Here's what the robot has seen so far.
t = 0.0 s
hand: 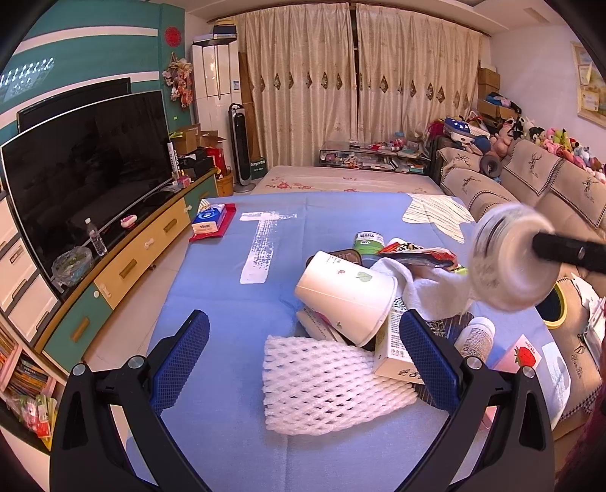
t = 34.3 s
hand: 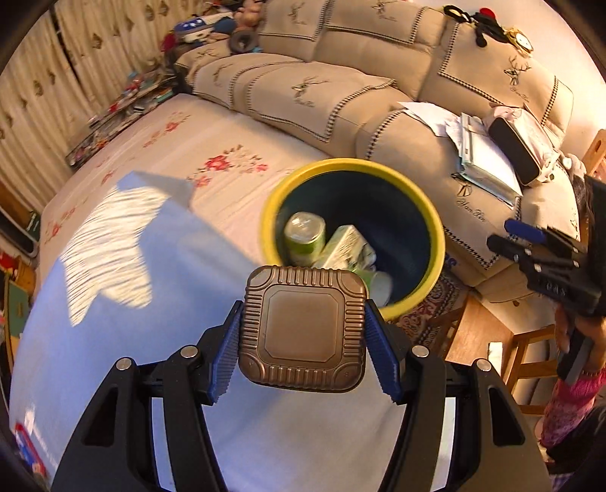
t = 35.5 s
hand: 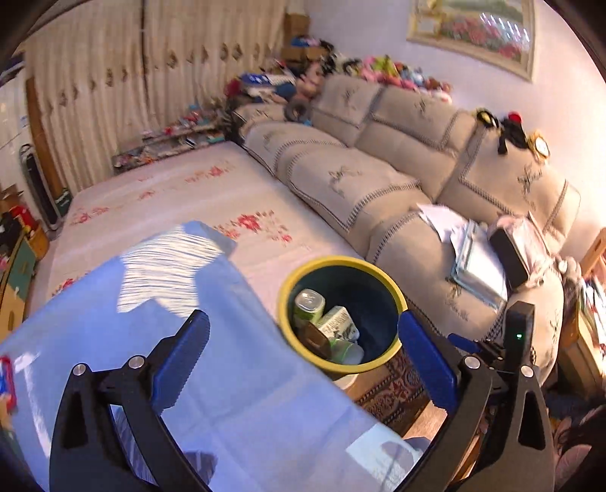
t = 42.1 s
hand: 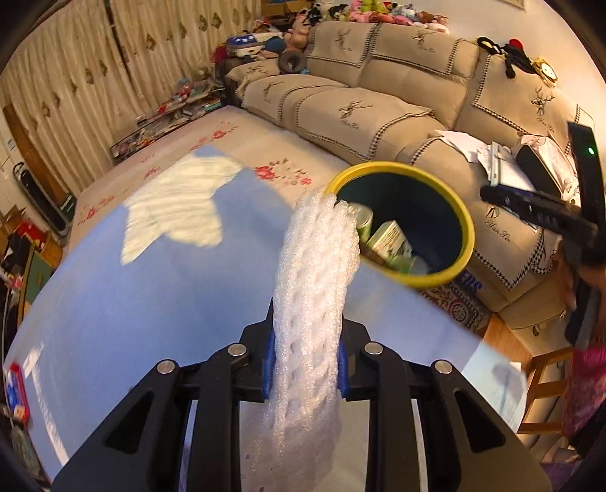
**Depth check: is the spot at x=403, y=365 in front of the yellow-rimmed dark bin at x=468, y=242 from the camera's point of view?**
yep

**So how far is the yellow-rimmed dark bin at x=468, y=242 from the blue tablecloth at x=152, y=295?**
Roughly 40.4 cm in a straight line.

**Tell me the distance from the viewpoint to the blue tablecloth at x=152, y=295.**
20.8 cm or so.

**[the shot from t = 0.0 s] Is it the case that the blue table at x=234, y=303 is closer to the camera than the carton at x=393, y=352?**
nope

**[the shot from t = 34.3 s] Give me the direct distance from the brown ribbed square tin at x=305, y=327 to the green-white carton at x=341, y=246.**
Roughly 27.3 cm.

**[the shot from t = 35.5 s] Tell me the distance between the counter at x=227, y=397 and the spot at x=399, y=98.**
Roughly 172.9 cm in a straight line.

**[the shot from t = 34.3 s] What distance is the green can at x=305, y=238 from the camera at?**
33.0 cm.

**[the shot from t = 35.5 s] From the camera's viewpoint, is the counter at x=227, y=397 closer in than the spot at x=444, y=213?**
yep

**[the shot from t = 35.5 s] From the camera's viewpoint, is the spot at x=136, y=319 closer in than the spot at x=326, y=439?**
nope

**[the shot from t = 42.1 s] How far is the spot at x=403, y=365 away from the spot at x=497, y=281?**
Roughly 91.8 cm in a straight line.

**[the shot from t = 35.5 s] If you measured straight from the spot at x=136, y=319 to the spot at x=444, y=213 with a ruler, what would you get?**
It comes to 122.0 cm.

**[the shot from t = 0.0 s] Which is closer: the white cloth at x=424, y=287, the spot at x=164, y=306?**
Closer: the white cloth at x=424, y=287

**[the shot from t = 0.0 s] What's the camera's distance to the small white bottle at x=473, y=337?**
About 18.5 cm.

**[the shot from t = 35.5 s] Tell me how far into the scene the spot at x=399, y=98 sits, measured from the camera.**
Depth: 123.0 cm.

